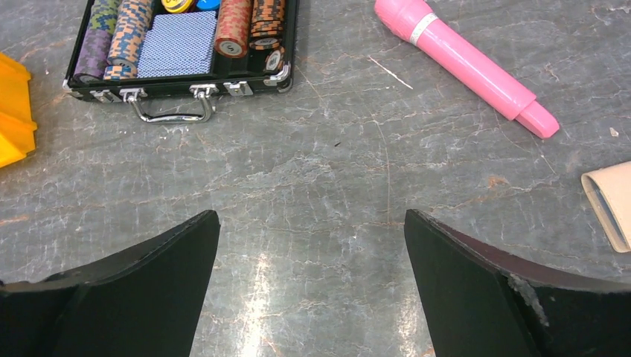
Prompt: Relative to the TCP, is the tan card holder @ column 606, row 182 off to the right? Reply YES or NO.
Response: YES

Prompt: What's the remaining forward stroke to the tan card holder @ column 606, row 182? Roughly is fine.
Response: 0.10 metres or so.

